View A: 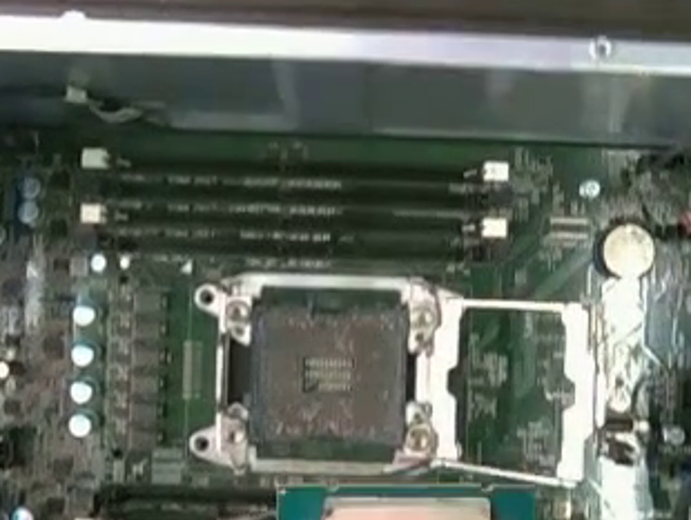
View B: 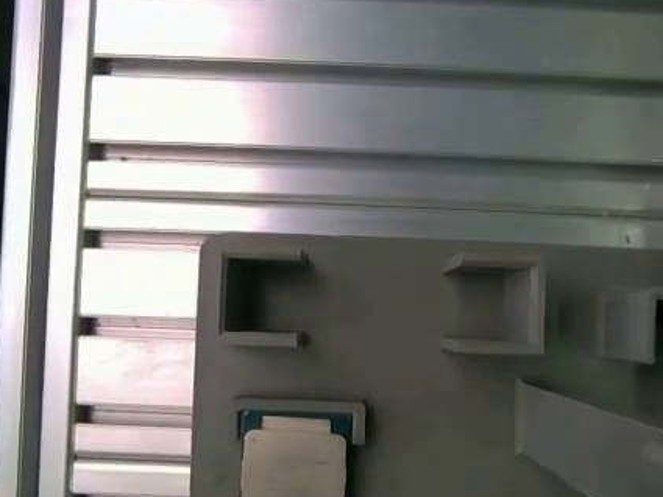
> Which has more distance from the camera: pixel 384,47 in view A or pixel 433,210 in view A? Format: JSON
{"estimate": "pixel 433,210 in view A"}
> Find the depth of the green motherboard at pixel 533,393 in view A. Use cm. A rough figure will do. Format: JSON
{"estimate_cm": 34}
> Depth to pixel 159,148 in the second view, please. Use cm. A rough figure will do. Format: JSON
{"estimate_cm": 29}
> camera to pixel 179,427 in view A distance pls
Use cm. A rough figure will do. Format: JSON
{"estimate_cm": 34}
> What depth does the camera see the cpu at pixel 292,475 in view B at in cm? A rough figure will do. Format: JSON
{"estimate_cm": 25}
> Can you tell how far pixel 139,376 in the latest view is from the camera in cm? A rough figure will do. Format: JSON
{"estimate_cm": 28}
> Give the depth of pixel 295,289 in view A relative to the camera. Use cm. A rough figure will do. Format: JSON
{"estimate_cm": 34}
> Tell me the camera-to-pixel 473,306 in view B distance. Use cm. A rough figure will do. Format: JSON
{"estimate_cm": 27}
